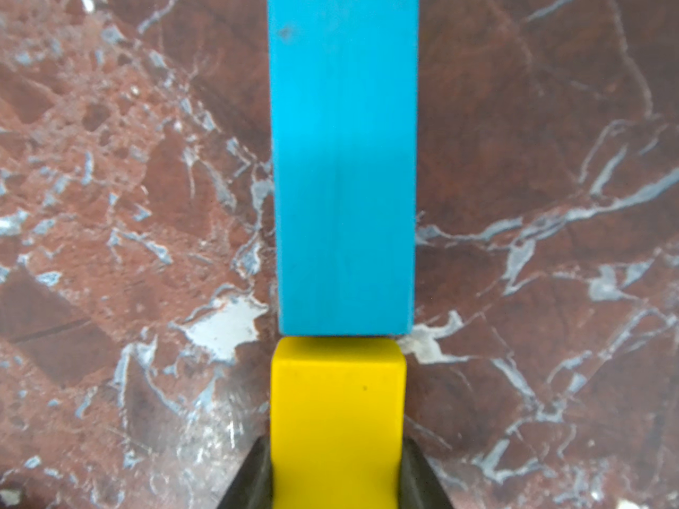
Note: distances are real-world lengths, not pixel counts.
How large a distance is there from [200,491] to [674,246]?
0.138 m

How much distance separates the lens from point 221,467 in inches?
3.90

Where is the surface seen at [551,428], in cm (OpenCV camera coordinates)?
(5.7, 4.3, 9.8)

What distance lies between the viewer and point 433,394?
0.096 meters

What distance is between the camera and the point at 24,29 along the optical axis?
82 millimetres

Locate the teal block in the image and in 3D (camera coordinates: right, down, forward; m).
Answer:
[343,120], at (0.001, -0.025, 0.071)

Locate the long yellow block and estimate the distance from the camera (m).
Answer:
(336, 395), 0.080 m

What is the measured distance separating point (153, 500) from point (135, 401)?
0.091ft

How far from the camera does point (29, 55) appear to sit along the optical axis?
0.083 metres

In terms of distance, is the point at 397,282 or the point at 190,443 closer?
the point at 397,282

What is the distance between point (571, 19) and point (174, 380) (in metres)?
0.128

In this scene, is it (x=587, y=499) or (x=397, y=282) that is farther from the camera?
(x=587, y=499)

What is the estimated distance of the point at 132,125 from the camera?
0.281ft

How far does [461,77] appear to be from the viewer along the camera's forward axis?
0.084 meters

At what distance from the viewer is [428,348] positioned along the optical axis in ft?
0.309

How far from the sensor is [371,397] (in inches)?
3.16

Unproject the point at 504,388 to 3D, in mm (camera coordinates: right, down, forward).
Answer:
(43, 33, 96)

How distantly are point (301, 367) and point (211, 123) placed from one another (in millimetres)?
58
